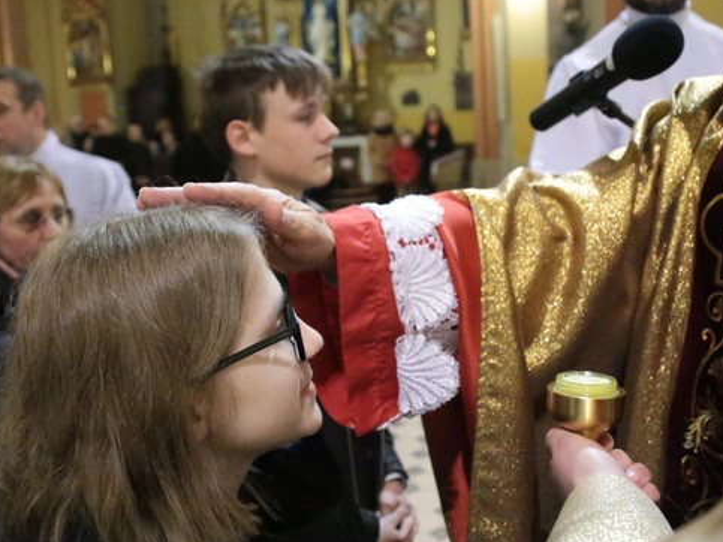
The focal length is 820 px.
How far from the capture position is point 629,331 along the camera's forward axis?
4.93 feet

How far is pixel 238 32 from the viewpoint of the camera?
1428 centimetres

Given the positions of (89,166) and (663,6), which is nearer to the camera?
(663,6)

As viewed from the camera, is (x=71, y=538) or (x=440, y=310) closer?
(x=71, y=538)

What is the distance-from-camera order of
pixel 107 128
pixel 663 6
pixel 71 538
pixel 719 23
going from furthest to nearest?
pixel 107 128 > pixel 719 23 > pixel 663 6 > pixel 71 538

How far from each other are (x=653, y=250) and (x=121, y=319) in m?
0.94

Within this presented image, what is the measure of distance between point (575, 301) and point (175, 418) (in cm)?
73

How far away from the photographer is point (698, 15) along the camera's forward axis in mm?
3703

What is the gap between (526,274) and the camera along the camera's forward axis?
4.75ft

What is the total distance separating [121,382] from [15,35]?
28.8 feet

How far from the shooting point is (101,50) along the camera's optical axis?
1314cm

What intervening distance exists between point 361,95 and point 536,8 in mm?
6190

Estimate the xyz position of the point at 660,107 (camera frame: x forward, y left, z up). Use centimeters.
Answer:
(160, -57, 31)

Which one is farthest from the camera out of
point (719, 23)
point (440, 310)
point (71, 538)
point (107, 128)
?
point (107, 128)

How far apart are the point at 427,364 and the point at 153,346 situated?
549 mm

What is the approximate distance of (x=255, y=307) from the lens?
1083 mm

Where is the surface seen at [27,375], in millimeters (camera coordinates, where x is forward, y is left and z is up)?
(1031, 432, -135)

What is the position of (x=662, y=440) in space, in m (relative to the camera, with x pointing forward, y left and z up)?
(1.44, -0.50, -0.28)

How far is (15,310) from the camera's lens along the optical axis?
111cm

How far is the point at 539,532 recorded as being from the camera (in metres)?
1.47

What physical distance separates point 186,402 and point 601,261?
77 cm

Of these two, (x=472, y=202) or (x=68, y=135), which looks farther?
(x=68, y=135)

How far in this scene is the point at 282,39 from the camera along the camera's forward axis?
14.0m
